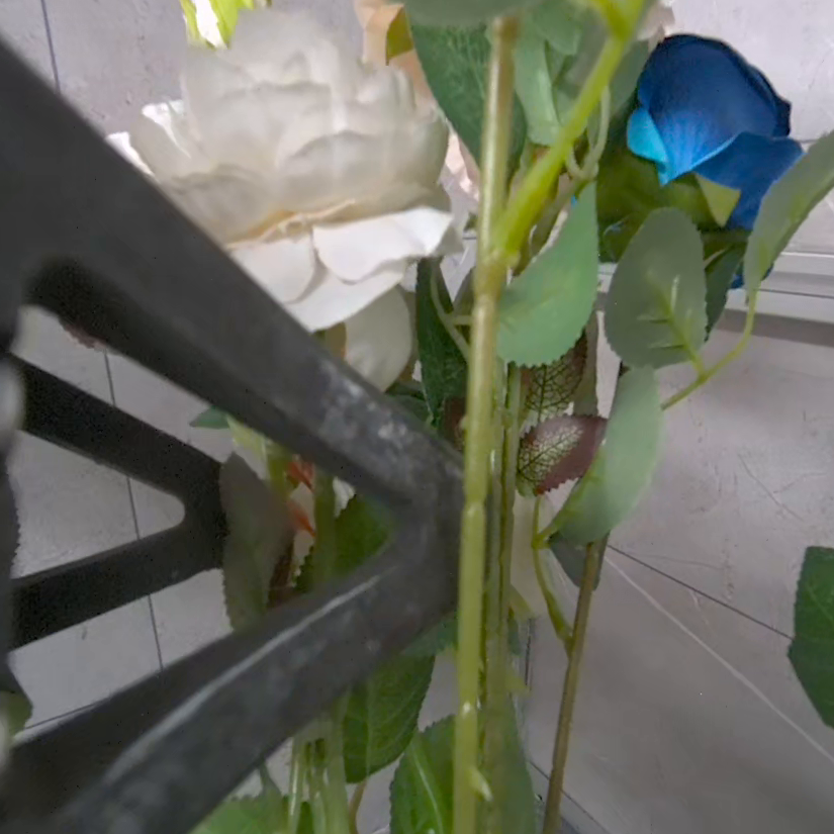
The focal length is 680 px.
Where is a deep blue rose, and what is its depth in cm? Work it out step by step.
Location: (711, 131)
Endpoints: (671, 181), (755, 68)
Span in pixels = sqrt((755 - 671)**2 + (181 - 68)**2) = 141 px
Real span ~ 3.6 cm
Depth = focal length * real span / span in pixels = 680 * 3.6 / 141 = 17.4 cm
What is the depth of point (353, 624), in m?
0.074
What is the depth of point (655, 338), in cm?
15.8
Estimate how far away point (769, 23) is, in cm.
34.3
